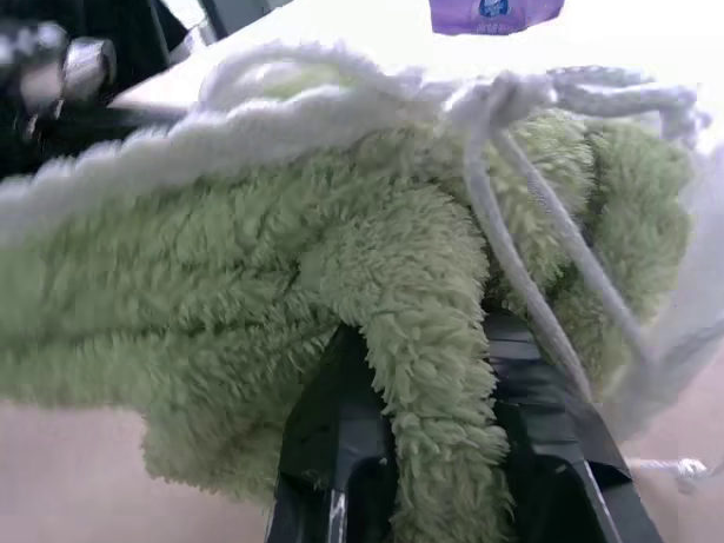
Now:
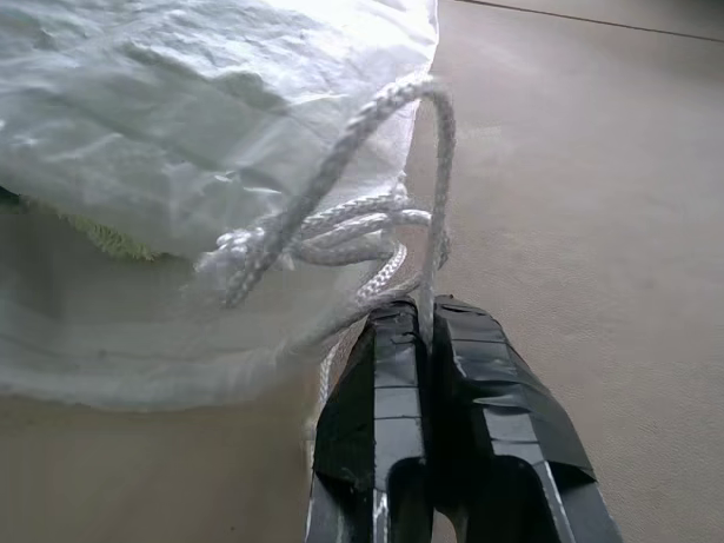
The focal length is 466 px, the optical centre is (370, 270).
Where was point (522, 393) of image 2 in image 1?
on the gripper
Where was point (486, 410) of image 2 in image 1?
on the gripper
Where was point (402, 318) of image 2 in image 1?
on the gripper
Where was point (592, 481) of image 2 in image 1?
on the gripper
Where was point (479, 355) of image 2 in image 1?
on the gripper
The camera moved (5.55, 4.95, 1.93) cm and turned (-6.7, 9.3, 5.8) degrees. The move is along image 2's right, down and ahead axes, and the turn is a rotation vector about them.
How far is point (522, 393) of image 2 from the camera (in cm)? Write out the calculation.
In image 1: it moves with the camera, so can't triangulate
Depth by eye: about 6.3 cm
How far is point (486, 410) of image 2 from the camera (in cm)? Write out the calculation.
In image 1: it moves with the camera, so can't triangulate
Depth by eye: about 6.0 cm
